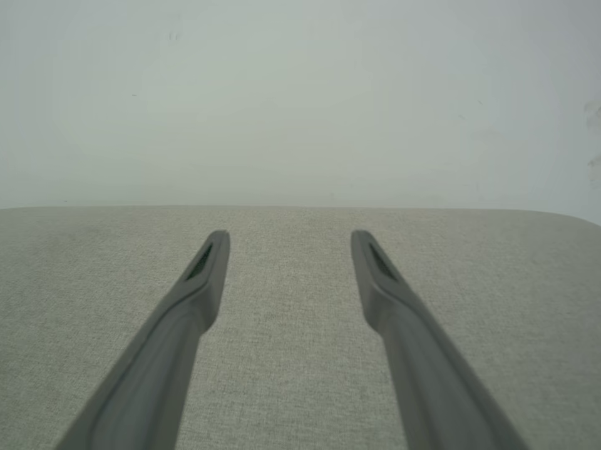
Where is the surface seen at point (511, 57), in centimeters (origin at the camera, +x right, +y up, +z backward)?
(34.0, 27.1, -49.1)

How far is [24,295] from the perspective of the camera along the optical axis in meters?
0.295

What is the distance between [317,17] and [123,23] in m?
0.342

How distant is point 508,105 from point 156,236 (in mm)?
599

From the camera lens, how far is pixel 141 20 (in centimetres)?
50.5

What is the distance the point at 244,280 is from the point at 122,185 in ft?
1.720

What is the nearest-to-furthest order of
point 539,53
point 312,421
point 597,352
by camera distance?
point 312,421, point 597,352, point 539,53

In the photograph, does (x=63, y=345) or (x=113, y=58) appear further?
(x=113, y=58)

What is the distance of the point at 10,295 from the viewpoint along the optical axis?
0.973ft

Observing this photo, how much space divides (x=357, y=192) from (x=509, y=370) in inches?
17.28

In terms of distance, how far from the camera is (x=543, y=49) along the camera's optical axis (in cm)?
48.3

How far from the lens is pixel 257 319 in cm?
26.3

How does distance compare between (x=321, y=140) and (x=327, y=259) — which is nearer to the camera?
(x=327, y=259)

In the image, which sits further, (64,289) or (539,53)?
(539,53)

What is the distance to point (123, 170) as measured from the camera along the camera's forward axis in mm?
650

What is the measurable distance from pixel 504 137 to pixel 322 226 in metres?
0.397

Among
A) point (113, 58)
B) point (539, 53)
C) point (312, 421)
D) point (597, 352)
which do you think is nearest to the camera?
point (312, 421)

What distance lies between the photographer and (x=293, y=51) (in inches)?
20.06

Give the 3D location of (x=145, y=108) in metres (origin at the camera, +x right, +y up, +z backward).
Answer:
(-0.304, 0.229, -0.578)

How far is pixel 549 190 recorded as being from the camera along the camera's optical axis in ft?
1.946

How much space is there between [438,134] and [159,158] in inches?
21.60

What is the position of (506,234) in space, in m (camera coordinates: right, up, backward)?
(0.251, -0.012, -0.381)

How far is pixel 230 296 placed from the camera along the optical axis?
11.28 inches
